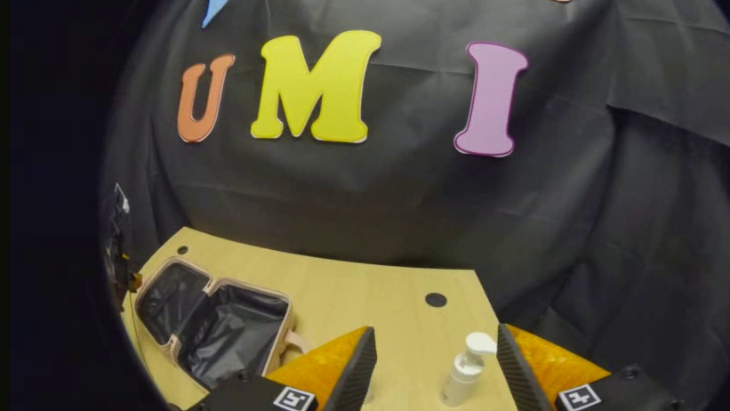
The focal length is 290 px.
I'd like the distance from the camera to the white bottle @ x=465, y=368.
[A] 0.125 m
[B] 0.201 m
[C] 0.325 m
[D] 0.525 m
[C] 0.325 m
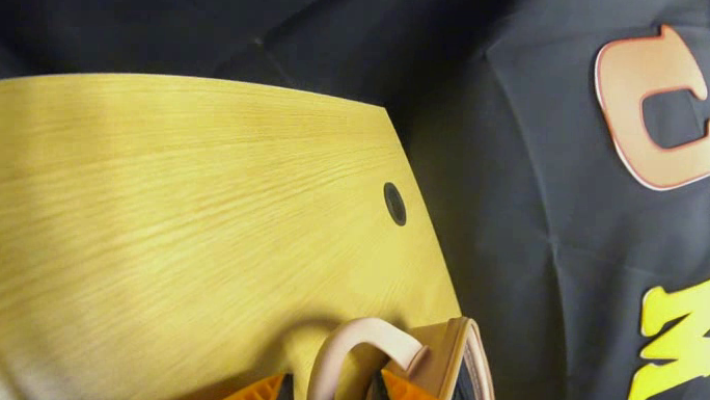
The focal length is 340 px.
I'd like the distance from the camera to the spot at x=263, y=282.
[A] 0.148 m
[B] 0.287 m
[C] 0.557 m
[A] 0.148 m
